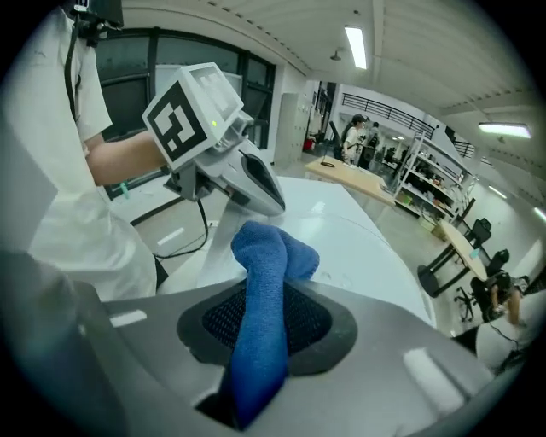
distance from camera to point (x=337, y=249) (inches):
7.0
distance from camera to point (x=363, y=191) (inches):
42.4
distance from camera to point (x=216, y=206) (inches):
69.9
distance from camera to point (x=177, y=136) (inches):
3.1
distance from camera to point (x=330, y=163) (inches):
60.3
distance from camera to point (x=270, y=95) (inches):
94.1
